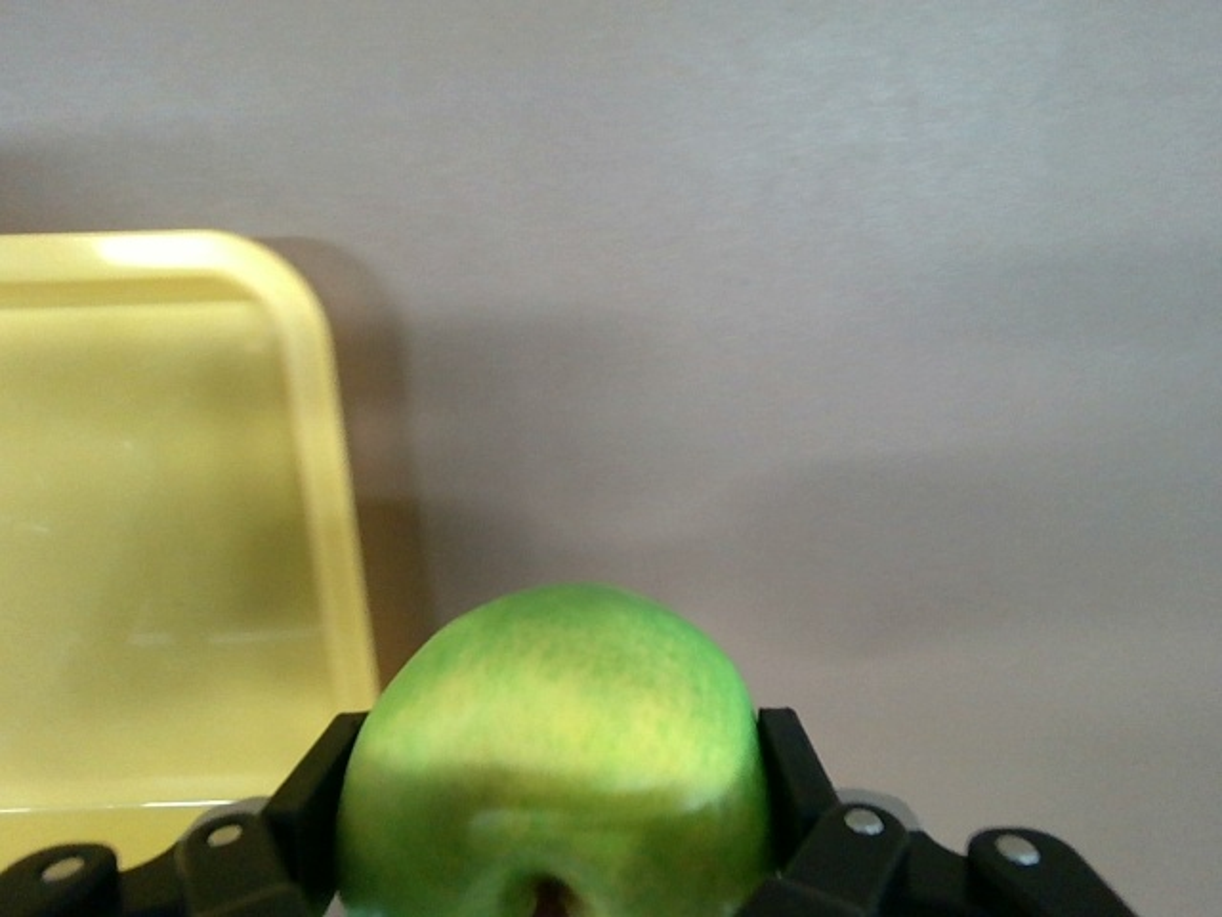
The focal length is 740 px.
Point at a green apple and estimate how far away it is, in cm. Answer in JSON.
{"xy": [554, 736], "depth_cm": 11.0}
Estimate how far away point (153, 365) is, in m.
0.266
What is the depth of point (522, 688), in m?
0.115
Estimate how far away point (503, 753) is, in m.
0.109
